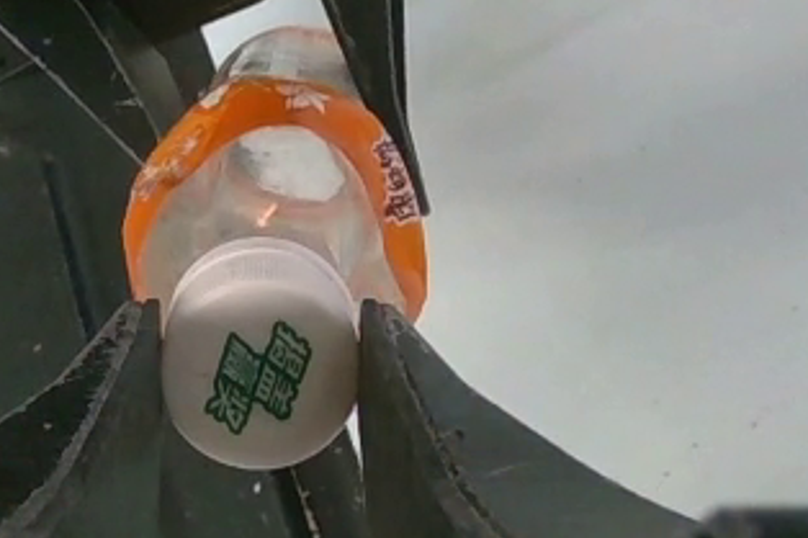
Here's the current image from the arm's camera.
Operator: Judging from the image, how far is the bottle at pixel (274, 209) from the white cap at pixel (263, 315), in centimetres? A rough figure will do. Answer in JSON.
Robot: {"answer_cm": 4}
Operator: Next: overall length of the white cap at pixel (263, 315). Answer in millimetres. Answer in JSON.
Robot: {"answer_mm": 33}
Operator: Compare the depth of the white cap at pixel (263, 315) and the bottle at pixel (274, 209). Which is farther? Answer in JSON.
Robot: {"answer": "bottle"}
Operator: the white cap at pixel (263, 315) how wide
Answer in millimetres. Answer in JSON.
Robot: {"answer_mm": 22}
